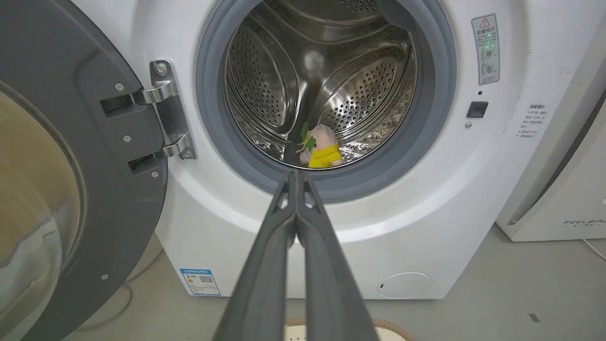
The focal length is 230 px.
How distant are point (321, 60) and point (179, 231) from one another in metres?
0.557

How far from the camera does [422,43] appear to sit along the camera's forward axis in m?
0.286

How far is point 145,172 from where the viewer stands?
0.954 feet

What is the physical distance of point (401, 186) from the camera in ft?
1.249

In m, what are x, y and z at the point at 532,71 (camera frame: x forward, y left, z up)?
(0.258, -0.278, 0.112)

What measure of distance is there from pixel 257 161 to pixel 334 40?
16.83 inches

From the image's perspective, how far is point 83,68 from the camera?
0.707 ft

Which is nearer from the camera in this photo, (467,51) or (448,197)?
(467,51)

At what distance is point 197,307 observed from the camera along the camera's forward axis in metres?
0.559

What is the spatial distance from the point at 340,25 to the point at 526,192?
0.695 metres

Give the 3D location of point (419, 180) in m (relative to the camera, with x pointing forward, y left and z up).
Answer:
(0.374, -0.195, -0.024)

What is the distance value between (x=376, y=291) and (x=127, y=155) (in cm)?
53.9

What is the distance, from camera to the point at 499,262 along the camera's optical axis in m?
0.636

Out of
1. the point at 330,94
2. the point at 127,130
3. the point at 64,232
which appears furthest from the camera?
the point at 330,94

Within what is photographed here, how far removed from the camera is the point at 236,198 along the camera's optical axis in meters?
0.407

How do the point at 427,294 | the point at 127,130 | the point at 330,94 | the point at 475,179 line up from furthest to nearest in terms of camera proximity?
1. the point at 330,94
2. the point at 427,294
3. the point at 475,179
4. the point at 127,130

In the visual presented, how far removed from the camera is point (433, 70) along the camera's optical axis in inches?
11.24

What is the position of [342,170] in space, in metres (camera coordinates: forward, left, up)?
(0.447, -0.082, -0.011)

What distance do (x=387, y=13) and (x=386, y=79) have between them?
0.415 metres

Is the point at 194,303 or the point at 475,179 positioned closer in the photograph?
the point at 475,179

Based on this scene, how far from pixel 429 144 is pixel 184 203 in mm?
401

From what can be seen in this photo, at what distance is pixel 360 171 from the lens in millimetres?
417

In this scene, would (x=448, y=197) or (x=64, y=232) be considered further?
(x=448, y=197)
